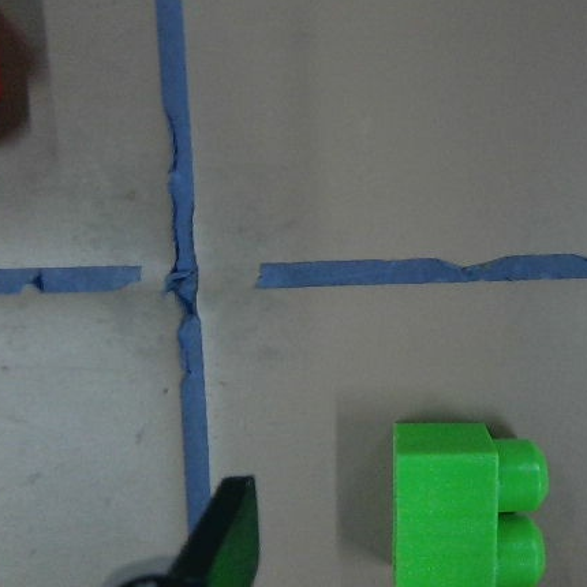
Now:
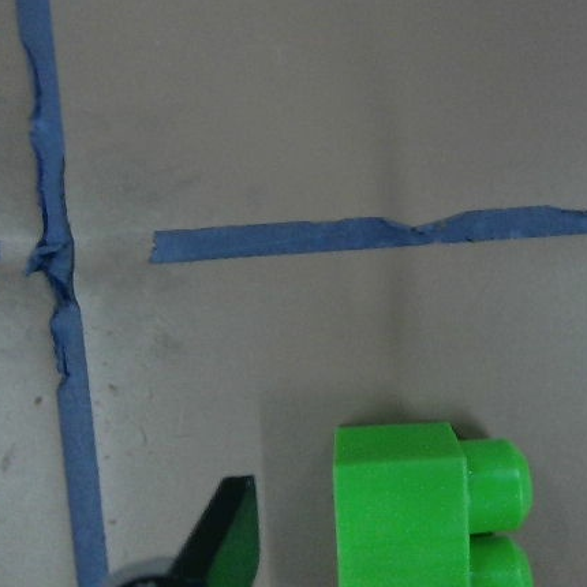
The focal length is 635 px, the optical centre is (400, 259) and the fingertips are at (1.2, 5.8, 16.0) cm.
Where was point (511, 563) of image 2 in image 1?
[528, 536]
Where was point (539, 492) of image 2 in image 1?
[554, 482]
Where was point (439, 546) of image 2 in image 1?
[474, 521]
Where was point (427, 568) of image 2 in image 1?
[464, 536]
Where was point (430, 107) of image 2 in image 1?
[481, 172]
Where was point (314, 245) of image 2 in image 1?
[385, 278]
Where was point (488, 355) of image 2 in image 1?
[518, 371]
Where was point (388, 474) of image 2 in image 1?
[434, 463]
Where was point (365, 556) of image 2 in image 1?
[416, 524]
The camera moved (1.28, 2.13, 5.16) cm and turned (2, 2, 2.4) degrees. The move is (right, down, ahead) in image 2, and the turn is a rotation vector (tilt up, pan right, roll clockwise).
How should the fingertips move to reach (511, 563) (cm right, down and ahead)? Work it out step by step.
Same point in image 1: (528, 536)
Lens distortion: small
Without the rotation = (528, 536) rotated by (-2, -2, -2.4) degrees = (519, 556)
Shift in x = 519 - 511 = 8 px, too small to triangulate
Depth by eye ≈ 19.0 cm
Right of the camera = (x - centre x) × depth / focal length = (511 - 400) × 19.0 / 635 = 3.3 cm
Down from the camera = (y - centre y) × depth / focal length = (563 - 259) × 19.0 / 635 = 9.1 cm
From the fingertips = (right, down, depth) - fingertips = (3.3, 9.1, 19.0) - (1.2, 5.8, 16.0) = (2.1, 3.3, 3.0) cm
Between the fingers? no
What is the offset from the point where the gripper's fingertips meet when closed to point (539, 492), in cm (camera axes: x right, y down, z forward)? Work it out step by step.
Same point in image 1: (554, 482)
Lens distortion: small
Without the rotation = (554, 482) rotated by (-2, -2, -2.4) degrees = (542, 499)
Shift in y = 499 - 492 = 7 px, too small to triangulate
Depth by eye ≈ 21.3 cm
Right of the camera = (x - centre x) × depth / focal length = (539 - 400) × 21.3 / 635 = 4.7 cm
Down from the camera = (y - centre y) × depth / focal length = (492 - 259) × 21.3 / 635 = 7.8 cm
From the fingertips = (right, down, depth) - fingertips = (4.7, 7.8, 21.3) - (1.2, 5.8, 16.0) = (3.5, 2.0, 5.3) cm
Between the fingers? no
